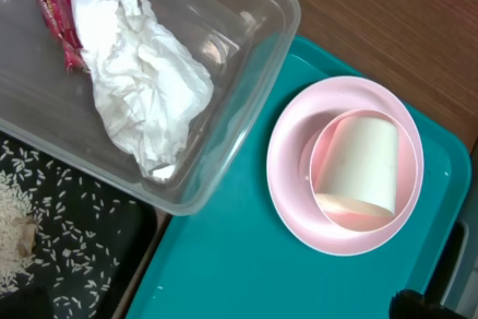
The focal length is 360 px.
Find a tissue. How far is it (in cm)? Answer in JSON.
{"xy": [152, 83], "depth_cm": 30.0}
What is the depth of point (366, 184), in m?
0.31
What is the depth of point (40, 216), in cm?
31.7
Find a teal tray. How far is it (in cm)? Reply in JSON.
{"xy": [251, 304], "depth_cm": 37.1}
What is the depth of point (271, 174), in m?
0.35
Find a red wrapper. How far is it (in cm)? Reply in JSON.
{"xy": [60, 18], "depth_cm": 27.6}
